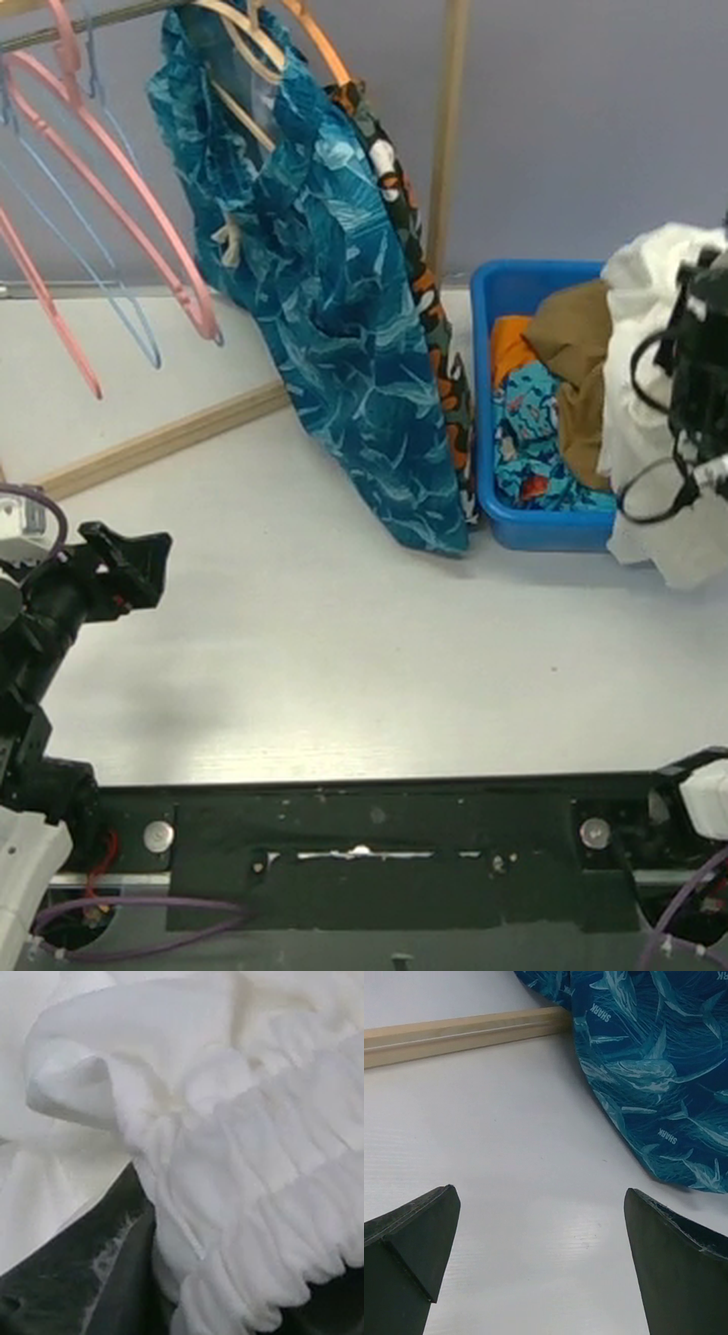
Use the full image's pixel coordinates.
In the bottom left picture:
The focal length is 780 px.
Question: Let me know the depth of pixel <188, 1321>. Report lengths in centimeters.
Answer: 8.6cm

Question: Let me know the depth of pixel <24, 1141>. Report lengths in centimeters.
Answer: 16.8cm

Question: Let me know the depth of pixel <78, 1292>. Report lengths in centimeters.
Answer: 7.8cm

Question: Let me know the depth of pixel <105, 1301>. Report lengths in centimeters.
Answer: 7.3cm

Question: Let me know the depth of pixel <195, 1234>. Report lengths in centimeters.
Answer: 8.9cm

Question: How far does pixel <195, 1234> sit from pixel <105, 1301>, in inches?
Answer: 0.7in

